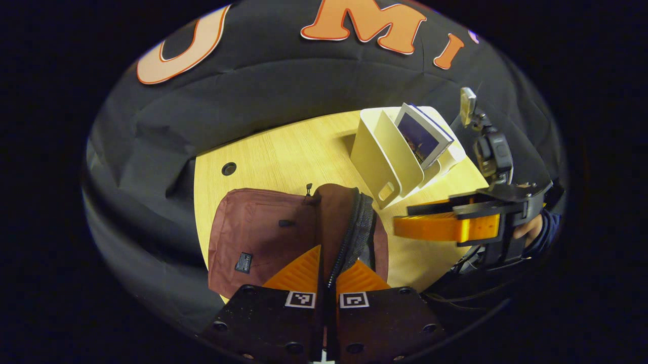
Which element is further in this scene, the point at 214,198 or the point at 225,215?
the point at 214,198

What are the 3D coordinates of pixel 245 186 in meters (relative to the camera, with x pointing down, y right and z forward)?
(0.001, -0.235, 0.450)

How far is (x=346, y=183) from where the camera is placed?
467mm

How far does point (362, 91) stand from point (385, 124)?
209 millimetres

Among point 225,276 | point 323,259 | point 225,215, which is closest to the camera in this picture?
point 323,259

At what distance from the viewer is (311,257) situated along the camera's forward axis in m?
0.119

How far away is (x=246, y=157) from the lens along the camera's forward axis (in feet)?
1.645

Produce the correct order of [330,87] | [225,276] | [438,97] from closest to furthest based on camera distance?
[225,276] < [330,87] < [438,97]

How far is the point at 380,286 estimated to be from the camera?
0.256 feet

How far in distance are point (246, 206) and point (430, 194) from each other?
549mm

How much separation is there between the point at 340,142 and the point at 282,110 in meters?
0.237

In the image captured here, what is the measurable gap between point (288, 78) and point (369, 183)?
40.6cm

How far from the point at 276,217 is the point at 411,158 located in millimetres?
359

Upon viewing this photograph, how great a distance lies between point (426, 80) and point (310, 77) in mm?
446

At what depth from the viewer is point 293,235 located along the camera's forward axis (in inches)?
12.78

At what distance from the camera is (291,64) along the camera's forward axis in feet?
0.948

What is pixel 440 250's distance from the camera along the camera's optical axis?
366 mm

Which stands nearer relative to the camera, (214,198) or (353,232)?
(353,232)

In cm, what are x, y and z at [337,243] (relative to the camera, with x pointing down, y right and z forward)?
(5.4, 1.2, 12.6)

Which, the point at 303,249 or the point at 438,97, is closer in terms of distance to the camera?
the point at 303,249

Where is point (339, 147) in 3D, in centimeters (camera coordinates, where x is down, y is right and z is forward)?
(-14.7, 5.5, 53.4)

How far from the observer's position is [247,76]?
10.90 inches

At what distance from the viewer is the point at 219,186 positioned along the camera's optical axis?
44.6cm
